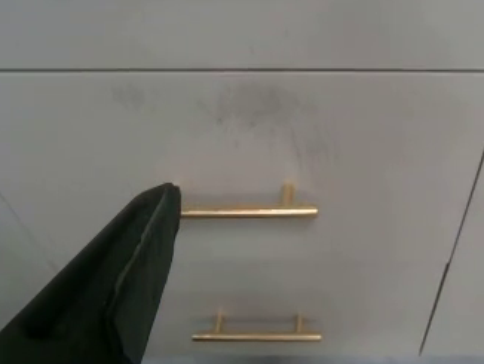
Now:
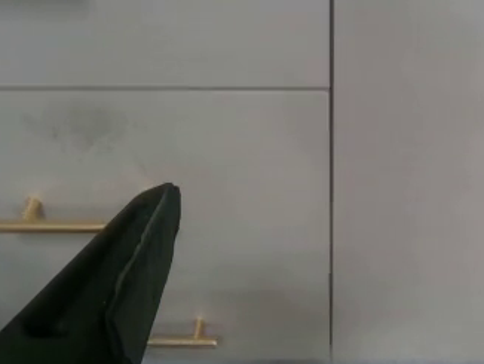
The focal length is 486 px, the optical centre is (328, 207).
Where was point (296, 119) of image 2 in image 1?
[461, 108]
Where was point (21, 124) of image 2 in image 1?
[187, 105]
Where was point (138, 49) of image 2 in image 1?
[332, 32]
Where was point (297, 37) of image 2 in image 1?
out of view
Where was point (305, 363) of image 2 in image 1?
[381, 359]
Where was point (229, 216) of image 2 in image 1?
[362, 205]
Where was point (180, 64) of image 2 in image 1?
[367, 49]
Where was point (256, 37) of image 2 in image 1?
[450, 24]
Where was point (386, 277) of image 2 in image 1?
out of view
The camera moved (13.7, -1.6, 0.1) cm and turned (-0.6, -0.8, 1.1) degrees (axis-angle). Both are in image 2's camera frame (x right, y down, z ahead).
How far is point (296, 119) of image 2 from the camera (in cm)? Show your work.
In image 1: (461, 108)
Lens distortion: small
Without the rotation = (461, 108) rotated by (0.6, 0.8, -1.1) degrees = (467, 100)
Shift in x = 467 - 296 = 171 px
Pixels from centre = 467 - 328 = 139 px
Depth = (focal length * move right - pixels from centre * move ahead) / shift = (486 * 13.7 - 139 * 0.1) / 171 = (6658.2 - 13.9) / 171 = 6644.3 / 171 = 38.9 cm
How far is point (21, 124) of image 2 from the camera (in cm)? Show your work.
In image 1: (187, 105)
Lens distortion: small
Without the rotation = (187, 105) rotated by (0.6, 0.8, -1.1) degrees = (192, 103)
Shift in x = 192 - 21 = 171 px
Pixels from centre = 192 - 328 = -136 px
Depth = (focal length * move right - pixels from centre * move ahead) / shift = (486 * 13.7 - (-136) * 0.1) / 171 = (6658.2 - (-13.6)) / 171 = 6671.8 / 171 = 39.0 cm
